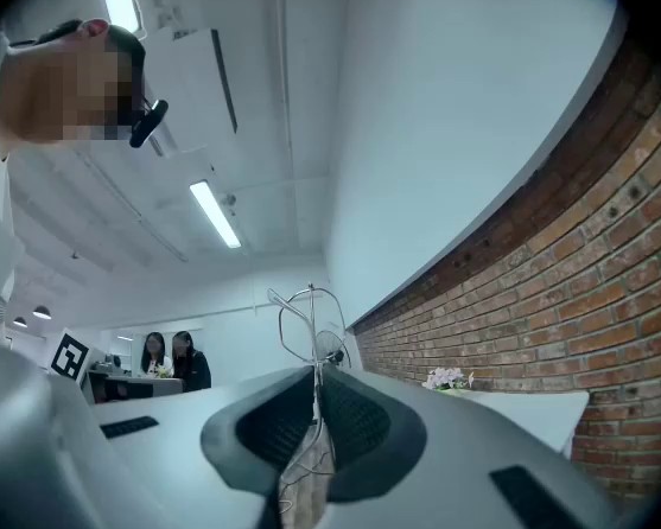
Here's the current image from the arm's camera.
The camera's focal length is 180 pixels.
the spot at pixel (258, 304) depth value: 3.09 meters
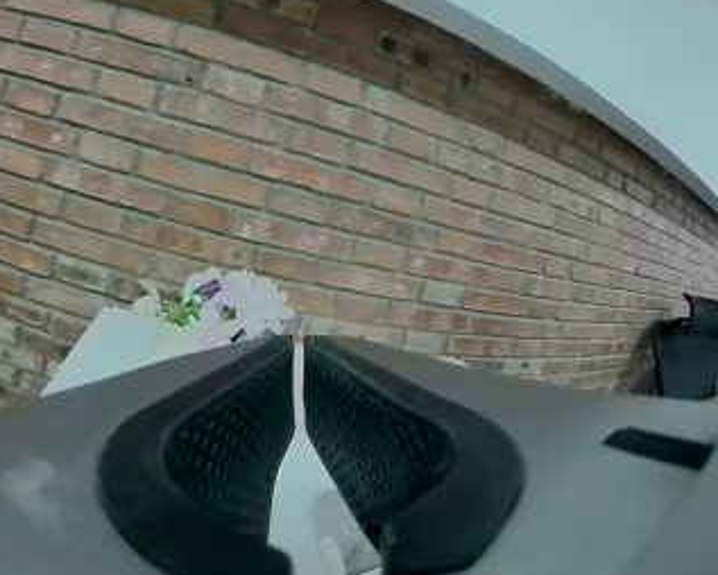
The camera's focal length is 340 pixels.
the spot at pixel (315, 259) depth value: 0.65 meters
